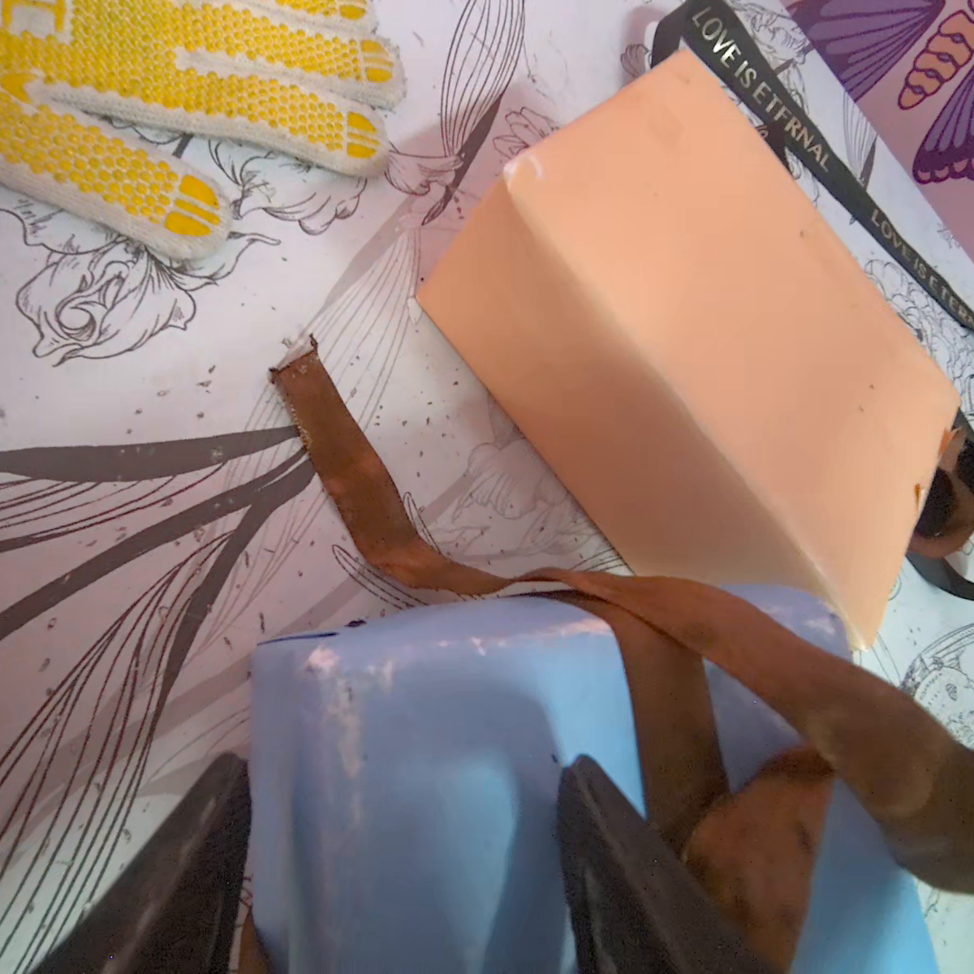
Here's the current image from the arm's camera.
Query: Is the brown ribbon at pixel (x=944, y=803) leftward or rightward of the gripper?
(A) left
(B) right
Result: (B)
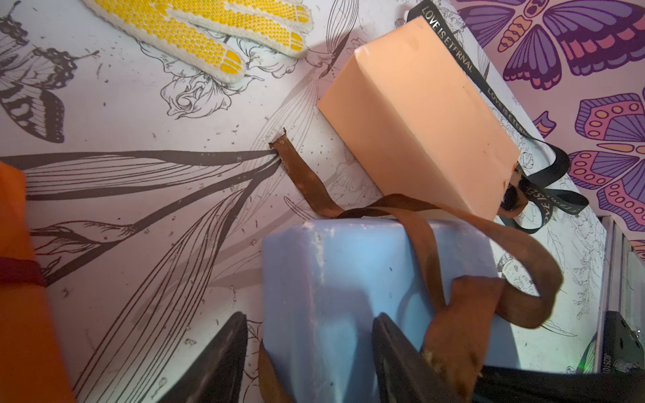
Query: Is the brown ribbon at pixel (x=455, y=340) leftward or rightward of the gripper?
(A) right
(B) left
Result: (A)
